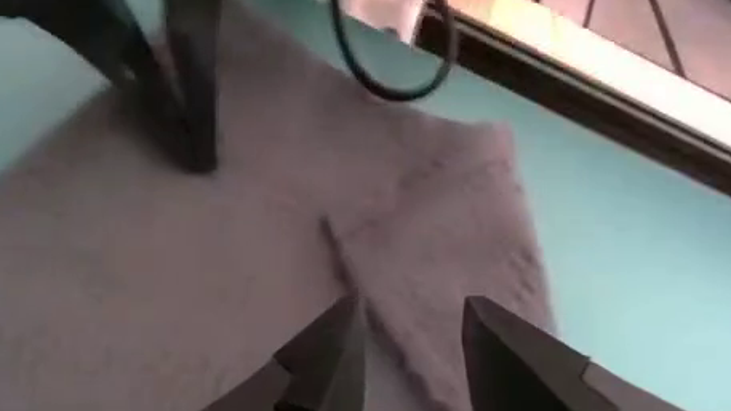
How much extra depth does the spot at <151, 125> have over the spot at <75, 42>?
44 mm
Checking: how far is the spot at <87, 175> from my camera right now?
178 mm
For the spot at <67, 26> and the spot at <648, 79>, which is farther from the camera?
the spot at <648, 79>
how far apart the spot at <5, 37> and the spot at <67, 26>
72 mm
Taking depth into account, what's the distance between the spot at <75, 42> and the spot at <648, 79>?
355 mm
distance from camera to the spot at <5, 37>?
200 mm
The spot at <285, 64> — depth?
241 mm
